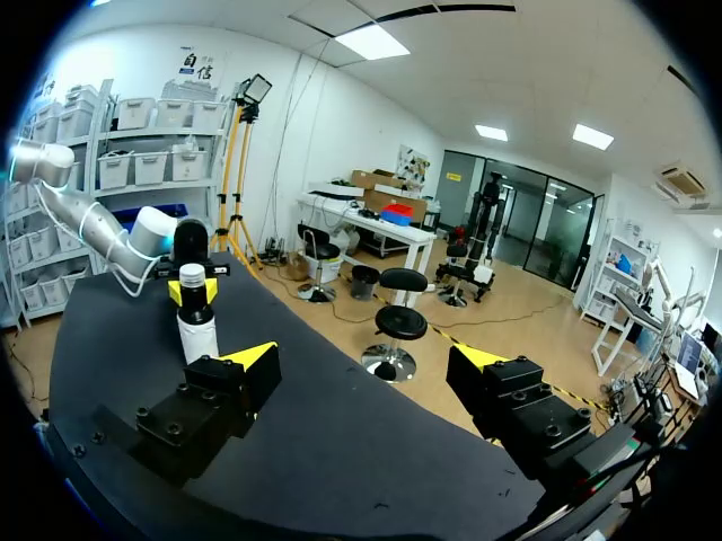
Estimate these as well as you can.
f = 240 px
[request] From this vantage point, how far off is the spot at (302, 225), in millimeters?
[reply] 1789 millimeters.
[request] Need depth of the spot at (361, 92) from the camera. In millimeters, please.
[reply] 2727 millimeters.
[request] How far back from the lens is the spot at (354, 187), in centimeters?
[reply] 238.2 centimeters.
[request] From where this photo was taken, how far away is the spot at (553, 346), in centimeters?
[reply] 185.1 centimeters.
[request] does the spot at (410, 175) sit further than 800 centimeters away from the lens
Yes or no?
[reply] No.
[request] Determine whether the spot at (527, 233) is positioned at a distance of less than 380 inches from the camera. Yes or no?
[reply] Yes.
